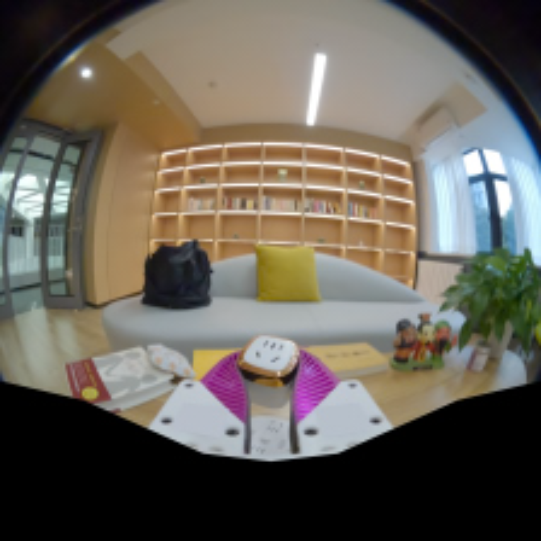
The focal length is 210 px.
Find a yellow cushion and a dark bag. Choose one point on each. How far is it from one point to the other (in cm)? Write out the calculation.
Yellow cushion: pixel (283, 274), depth ~ 128.7 cm
Dark bag: pixel (175, 276), depth ~ 92.2 cm
Gap in the image plane ~ 52.8 cm
Depth gap = 128.7 - 92.2 = 36.5 cm
Total distance = sqrt(gap in the image plane**2 + depth gap**2) = sqrt(52.8**2 + 36.5**2) = 64.2 cm
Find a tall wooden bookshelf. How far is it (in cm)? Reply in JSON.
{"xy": [356, 206], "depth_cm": 272.2}
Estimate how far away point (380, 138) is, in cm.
238.0
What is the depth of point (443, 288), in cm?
197.4
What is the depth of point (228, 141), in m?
2.50
